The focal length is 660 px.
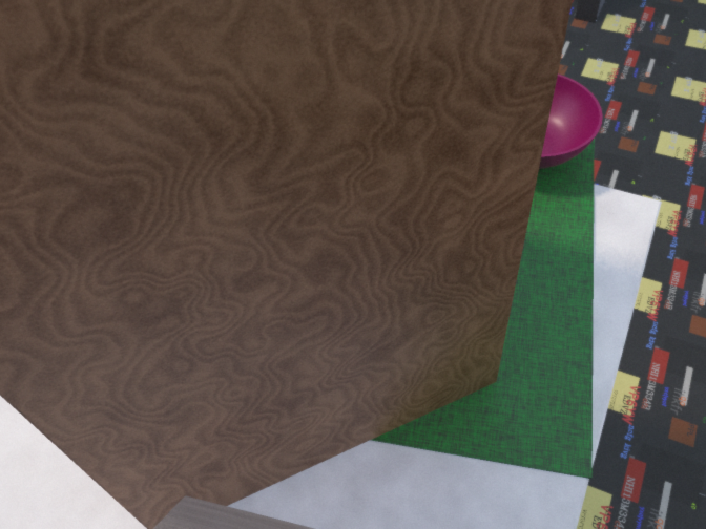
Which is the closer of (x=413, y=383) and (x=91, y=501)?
(x=413, y=383)

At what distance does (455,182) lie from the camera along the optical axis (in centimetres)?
34.6

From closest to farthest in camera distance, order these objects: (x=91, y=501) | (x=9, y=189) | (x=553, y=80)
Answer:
(x=9, y=189)
(x=553, y=80)
(x=91, y=501)

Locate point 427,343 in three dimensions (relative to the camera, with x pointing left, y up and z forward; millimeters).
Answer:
(-53, -56, 464)

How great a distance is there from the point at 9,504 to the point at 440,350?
0.369 m

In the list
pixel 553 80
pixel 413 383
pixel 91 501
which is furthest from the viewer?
pixel 91 501

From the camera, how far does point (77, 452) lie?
38.4cm

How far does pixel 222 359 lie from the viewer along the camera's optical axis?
376mm

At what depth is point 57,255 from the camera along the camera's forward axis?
27.5cm

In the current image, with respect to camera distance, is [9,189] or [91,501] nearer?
[9,189]

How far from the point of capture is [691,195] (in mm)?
1678

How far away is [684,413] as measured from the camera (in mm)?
1320

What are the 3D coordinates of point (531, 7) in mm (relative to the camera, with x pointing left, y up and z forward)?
(-77, 111, 281)

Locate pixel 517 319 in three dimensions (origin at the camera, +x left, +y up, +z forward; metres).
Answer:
(-0.153, -0.051, 0.606)

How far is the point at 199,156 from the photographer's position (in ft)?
0.879

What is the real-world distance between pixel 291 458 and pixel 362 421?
0.061 meters

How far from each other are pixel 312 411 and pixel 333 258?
0.160m

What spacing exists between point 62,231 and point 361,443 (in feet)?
1.125

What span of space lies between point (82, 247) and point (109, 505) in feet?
1.100

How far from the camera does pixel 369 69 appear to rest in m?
0.270

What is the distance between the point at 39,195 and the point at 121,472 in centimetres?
23.2

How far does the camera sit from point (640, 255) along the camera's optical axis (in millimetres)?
643

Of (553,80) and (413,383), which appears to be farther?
(413,383)
